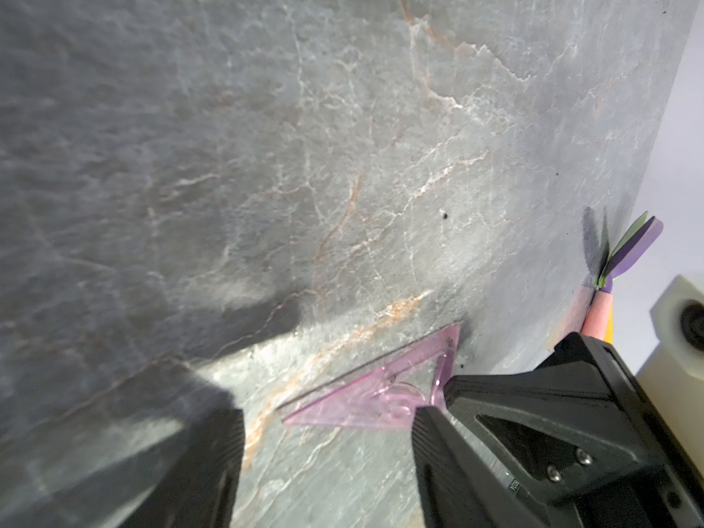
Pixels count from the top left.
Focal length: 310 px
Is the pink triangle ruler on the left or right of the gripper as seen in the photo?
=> Right.
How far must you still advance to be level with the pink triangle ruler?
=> 3.8 centimeters.
